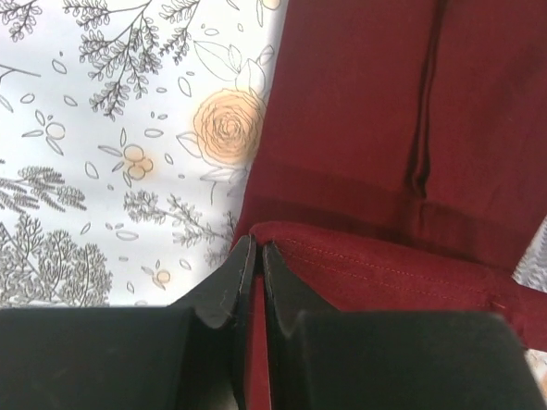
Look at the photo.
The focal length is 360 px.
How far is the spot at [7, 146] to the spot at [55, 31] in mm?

Around 58 mm.

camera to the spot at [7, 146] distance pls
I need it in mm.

Around 165 mm.

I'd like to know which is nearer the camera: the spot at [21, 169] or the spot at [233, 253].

The spot at [233, 253].

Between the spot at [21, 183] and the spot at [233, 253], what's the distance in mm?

Around 122 mm.

